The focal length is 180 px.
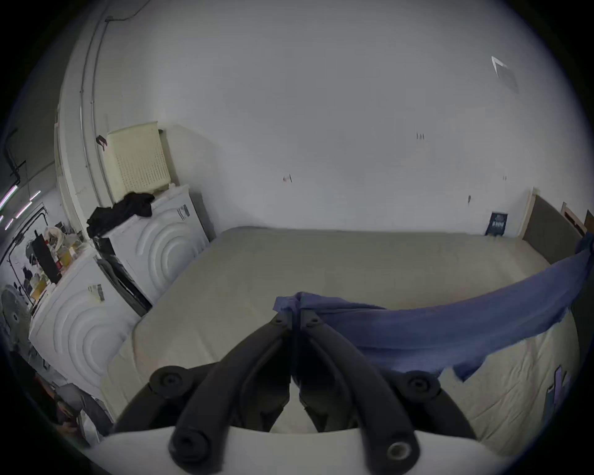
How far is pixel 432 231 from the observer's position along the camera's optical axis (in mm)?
763

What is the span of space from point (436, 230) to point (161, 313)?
1348 millimetres

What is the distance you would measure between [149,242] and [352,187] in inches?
40.27

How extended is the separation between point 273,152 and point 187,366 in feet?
3.026

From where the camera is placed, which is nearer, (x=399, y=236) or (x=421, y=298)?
(x=421, y=298)

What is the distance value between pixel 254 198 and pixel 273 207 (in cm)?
12.6

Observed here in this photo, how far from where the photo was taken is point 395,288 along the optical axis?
1.654ft

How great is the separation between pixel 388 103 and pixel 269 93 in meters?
0.531

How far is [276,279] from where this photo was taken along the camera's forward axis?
2.066 ft

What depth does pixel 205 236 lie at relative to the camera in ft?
3.480

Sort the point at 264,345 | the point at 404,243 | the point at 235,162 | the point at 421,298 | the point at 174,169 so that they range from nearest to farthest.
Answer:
the point at 264,345 → the point at 421,298 → the point at 404,243 → the point at 235,162 → the point at 174,169

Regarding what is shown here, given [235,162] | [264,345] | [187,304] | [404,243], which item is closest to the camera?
[264,345]

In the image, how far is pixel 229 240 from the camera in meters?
0.921

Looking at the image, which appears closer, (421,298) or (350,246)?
(421,298)

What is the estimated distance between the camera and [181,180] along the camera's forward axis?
102.9 centimetres

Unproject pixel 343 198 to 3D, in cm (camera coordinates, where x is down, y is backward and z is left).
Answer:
(-19.3, -82.8, -22.8)

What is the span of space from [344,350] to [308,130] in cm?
82.2

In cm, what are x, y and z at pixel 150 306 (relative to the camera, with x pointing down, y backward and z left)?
(35.8, -65.8, 76.4)

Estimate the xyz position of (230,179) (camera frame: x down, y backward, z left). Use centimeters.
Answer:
(-34.2, -93.5, 38.9)

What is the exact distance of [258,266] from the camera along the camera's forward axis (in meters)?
0.703

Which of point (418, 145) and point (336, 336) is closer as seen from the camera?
point (336, 336)

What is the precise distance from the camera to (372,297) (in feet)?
1.629

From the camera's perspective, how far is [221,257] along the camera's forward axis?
2.600 ft
